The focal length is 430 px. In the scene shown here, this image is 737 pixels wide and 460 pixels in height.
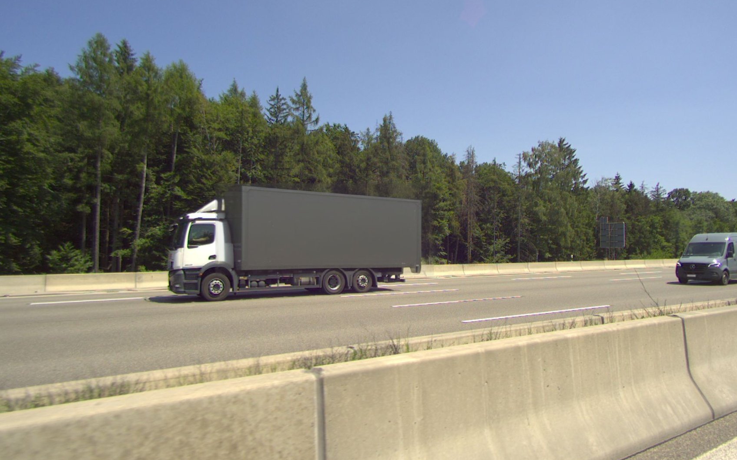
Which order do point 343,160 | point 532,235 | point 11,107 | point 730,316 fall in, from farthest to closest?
1. point 532,235
2. point 343,160
3. point 11,107
4. point 730,316

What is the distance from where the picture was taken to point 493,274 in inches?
1118

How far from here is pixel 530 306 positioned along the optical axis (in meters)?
12.1

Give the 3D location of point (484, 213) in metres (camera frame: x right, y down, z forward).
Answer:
(17.74, -2.43, 65.35)

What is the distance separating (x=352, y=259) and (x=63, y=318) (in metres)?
10.1

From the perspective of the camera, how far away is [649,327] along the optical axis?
3.54 meters

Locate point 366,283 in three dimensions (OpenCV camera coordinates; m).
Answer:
(-0.09, 2.21, 18.26)

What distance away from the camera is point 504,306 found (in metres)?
12.2

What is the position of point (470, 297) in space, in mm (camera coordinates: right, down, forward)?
(3474, 2214, 14515)

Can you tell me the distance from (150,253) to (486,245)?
45465 mm

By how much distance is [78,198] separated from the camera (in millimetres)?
49300

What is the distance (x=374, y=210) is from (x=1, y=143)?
41.8 metres

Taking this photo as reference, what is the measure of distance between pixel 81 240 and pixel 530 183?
6426 centimetres

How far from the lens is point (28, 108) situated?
41.7m

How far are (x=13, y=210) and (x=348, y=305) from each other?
45.3 meters

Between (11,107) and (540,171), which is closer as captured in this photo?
(11,107)

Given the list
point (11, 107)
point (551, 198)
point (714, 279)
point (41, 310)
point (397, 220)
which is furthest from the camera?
point (551, 198)

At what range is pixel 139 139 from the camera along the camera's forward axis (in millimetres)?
45142

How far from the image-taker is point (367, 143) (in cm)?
5908

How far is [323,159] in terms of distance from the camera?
5815cm

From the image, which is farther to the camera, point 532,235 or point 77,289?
point 532,235

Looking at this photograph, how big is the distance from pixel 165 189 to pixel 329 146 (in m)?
22.3

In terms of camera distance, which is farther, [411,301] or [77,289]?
[77,289]
